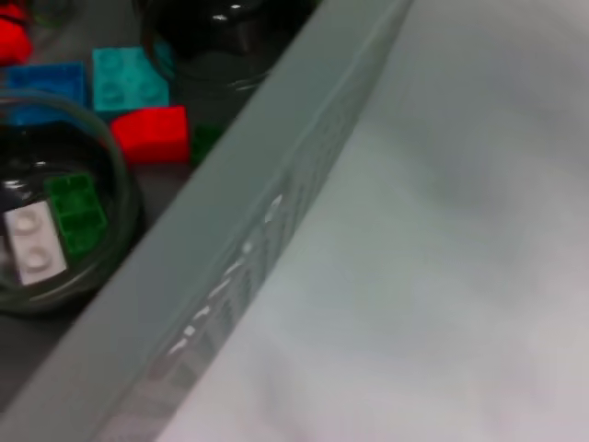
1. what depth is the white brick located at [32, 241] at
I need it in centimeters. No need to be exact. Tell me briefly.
The white brick located at [32, 241] sits about 21 centimetres away.
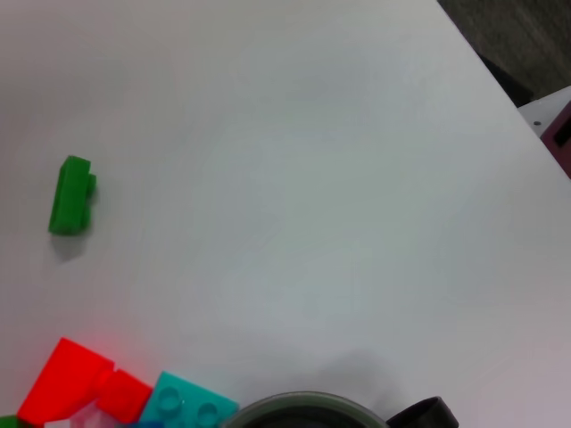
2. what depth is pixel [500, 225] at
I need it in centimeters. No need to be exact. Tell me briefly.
Pixel [500, 225] sits about 24 centimetres away.
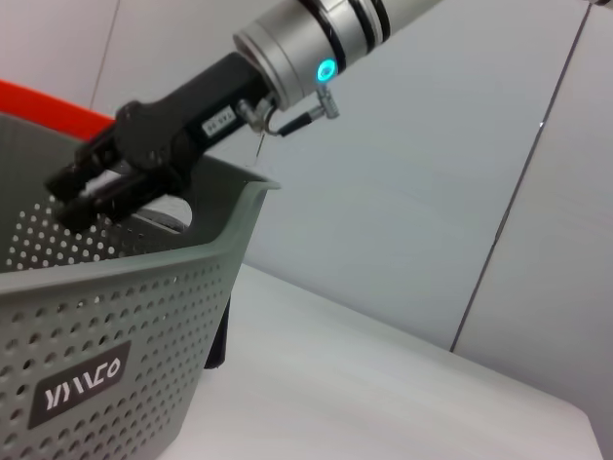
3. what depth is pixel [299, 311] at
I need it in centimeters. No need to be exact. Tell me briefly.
Pixel [299, 311] sits about 80 centimetres away.
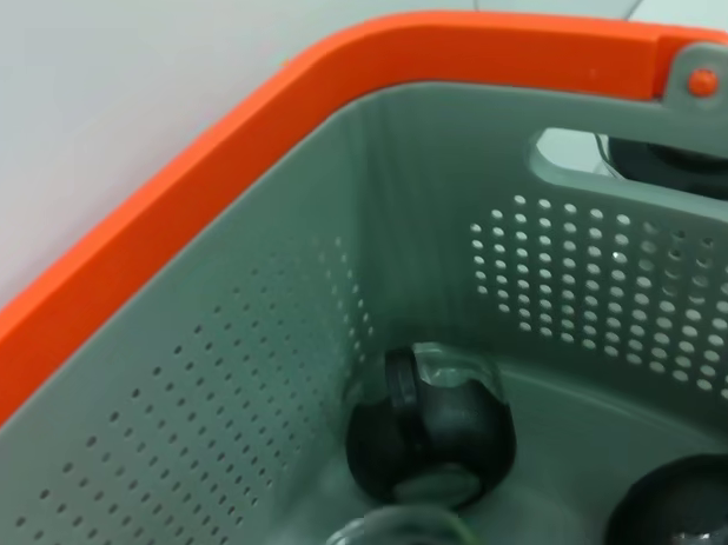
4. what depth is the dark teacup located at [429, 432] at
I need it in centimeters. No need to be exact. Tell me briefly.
The dark teacup located at [429, 432] sits about 30 centimetres away.
